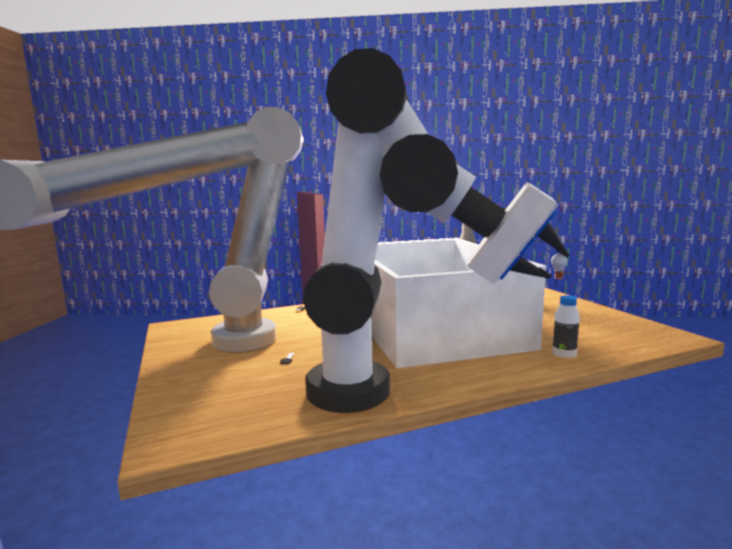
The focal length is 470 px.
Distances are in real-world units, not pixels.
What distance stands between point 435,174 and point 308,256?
2.223 meters

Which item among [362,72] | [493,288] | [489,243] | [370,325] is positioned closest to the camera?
[362,72]

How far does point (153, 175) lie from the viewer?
80.5 cm

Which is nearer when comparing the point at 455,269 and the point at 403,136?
the point at 403,136

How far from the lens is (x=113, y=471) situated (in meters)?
2.109

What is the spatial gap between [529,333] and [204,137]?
2.331 ft

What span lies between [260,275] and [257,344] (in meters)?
0.140

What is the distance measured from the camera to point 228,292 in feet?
3.065

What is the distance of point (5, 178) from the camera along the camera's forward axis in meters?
0.690

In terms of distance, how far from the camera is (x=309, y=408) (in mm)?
723

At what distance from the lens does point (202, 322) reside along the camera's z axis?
115.5 cm

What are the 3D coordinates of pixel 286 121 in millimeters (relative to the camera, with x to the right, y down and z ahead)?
(-148, -286, 878)

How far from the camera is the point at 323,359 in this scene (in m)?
0.740

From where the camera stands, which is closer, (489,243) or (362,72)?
(362,72)

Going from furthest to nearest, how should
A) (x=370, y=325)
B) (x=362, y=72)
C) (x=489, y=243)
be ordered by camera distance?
(x=370, y=325) → (x=489, y=243) → (x=362, y=72)

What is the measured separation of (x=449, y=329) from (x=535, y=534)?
1253mm

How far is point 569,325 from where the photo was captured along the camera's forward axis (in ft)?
2.881

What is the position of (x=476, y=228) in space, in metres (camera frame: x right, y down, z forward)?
(0.158, -0.066, 0.675)

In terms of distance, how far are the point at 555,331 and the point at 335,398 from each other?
1.511ft

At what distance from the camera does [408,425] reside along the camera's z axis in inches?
27.69

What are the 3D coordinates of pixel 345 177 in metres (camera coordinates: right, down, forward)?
(-0.029, -0.136, 0.658)

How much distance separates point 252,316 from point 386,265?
0.400m
